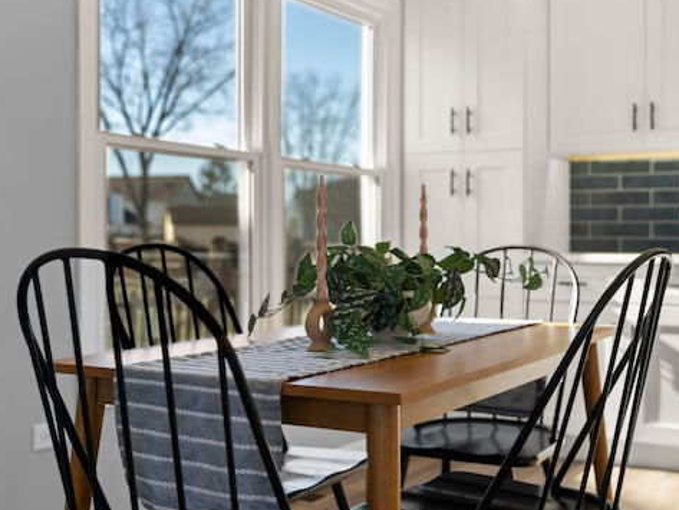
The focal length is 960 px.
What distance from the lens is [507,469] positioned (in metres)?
1.64

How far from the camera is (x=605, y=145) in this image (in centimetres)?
418

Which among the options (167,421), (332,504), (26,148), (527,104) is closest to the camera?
(167,421)

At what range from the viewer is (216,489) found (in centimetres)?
153

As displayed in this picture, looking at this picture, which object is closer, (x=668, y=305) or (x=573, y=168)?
(x=668, y=305)

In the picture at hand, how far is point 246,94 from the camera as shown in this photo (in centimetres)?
362

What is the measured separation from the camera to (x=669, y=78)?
4018 mm

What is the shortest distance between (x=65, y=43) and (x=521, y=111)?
2.10m

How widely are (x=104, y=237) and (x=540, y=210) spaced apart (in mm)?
2165

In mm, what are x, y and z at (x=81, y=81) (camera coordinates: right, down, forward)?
(-756, -509, 2836)

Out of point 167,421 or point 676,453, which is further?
point 676,453

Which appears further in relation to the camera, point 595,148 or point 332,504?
point 595,148

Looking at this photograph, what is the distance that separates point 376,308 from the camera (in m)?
2.11

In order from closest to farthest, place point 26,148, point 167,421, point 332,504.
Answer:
point 167,421
point 26,148
point 332,504

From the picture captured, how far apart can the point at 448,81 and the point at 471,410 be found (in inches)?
79.5

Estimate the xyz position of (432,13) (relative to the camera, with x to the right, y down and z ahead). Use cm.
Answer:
(43, -112, 443)

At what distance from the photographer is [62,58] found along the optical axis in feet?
9.16

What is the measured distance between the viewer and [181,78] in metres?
3.31

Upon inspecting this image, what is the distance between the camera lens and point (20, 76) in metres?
2.68

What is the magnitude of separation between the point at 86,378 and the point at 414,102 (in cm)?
291

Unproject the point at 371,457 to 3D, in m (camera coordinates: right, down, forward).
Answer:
(0.05, 0.32, 1.53)

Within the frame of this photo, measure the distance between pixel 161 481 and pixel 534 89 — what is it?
3075 mm

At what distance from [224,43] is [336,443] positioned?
172 cm
